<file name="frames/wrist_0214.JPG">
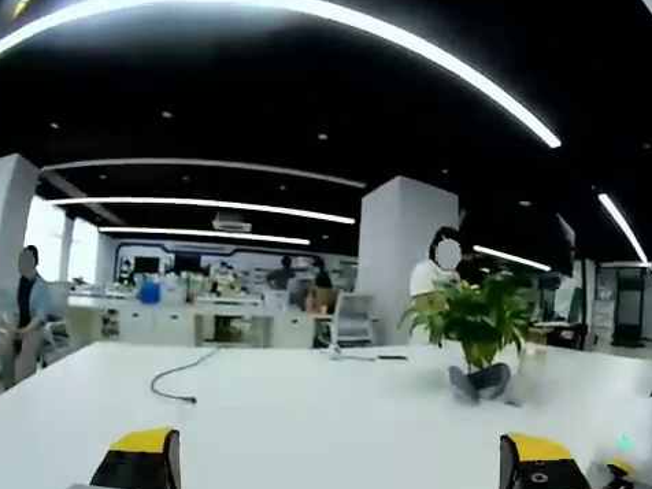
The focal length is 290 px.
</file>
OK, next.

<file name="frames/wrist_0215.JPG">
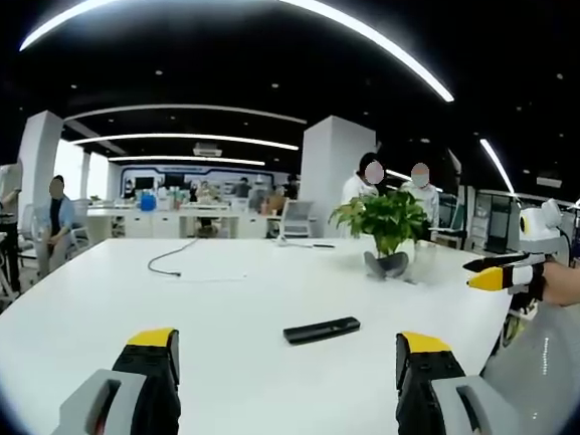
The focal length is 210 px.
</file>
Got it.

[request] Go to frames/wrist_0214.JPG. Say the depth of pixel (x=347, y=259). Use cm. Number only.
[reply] 472
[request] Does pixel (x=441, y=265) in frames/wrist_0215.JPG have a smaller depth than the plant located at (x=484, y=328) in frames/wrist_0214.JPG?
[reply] no
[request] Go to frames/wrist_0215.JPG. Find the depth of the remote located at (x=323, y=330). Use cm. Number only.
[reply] 34
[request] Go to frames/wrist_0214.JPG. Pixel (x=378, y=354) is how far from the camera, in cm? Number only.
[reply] 113
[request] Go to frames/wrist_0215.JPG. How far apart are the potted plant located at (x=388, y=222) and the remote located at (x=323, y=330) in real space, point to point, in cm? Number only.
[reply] 51
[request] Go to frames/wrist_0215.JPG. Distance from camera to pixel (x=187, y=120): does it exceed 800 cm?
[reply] no
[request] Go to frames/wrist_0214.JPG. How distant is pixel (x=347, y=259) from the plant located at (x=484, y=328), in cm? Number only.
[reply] 407
